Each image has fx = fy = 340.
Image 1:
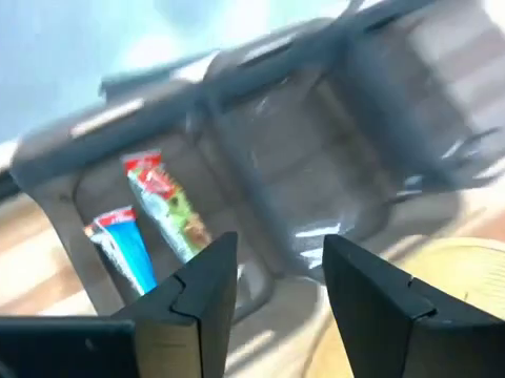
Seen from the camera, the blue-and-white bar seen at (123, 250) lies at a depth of 26.2 centimeters.
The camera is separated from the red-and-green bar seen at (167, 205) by 27.3 centimeters.
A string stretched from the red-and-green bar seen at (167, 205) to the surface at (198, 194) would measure 4.1 centimeters.
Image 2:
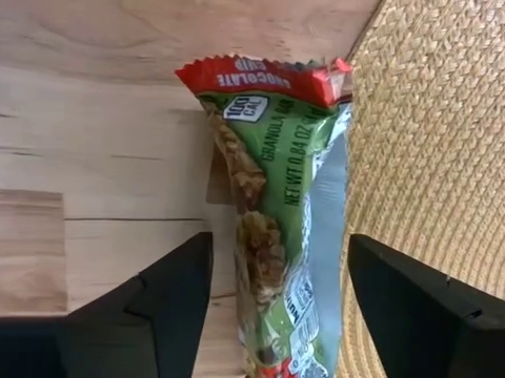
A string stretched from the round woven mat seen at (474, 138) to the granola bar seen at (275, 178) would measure 8.8 centimeters.
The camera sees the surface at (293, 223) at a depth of 7.2 centimeters.
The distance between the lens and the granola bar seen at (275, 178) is 6.9 centimeters.
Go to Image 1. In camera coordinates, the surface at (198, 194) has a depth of 30.8 centimeters.
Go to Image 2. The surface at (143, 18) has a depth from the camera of 8.1 centimeters.
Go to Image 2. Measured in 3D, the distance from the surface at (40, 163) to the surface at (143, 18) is 4.7 centimeters.
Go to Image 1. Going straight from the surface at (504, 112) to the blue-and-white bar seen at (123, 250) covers 43.0 centimeters.
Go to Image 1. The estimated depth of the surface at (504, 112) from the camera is 38.5 centimeters.
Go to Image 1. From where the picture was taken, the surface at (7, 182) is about 27.9 centimeters away.
